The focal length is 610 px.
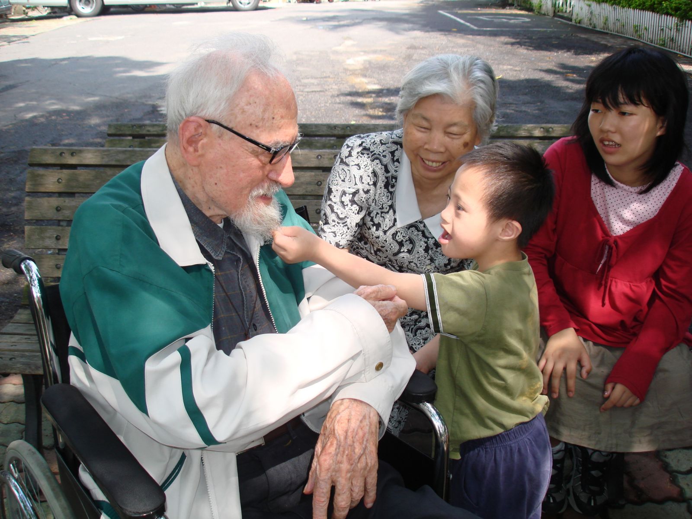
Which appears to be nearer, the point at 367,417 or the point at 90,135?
the point at 367,417

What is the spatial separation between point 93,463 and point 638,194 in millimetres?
2181

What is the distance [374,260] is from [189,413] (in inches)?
53.7

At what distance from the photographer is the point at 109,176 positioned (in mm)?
3064

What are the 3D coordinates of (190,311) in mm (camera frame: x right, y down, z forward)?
(-437, 146, 1725)

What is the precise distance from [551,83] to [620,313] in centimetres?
905

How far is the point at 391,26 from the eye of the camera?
1748 cm

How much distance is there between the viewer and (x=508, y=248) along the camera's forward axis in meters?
2.05

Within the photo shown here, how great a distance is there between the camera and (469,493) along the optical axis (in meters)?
2.12

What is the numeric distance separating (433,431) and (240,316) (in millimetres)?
714

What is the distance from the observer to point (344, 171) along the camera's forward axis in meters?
2.62

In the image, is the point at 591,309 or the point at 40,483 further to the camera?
the point at 591,309

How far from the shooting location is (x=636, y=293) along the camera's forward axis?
2.44m

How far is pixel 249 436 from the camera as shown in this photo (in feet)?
5.51

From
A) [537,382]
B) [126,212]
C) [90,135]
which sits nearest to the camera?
[126,212]

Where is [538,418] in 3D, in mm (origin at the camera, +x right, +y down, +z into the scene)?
(676, 558, 2148)

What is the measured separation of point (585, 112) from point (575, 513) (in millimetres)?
1771

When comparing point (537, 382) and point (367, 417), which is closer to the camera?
point (367, 417)

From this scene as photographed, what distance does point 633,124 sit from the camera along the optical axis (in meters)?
2.34

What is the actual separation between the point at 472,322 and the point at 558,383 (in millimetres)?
714

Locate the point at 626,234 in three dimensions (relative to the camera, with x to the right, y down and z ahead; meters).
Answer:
(1.12, -0.10, 2.45)

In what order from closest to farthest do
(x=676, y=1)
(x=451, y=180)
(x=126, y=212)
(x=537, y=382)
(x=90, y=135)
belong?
1. (x=126, y=212)
2. (x=537, y=382)
3. (x=451, y=180)
4. (x=90, y=135)
5. (x=676, y=1)

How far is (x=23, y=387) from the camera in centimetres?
367
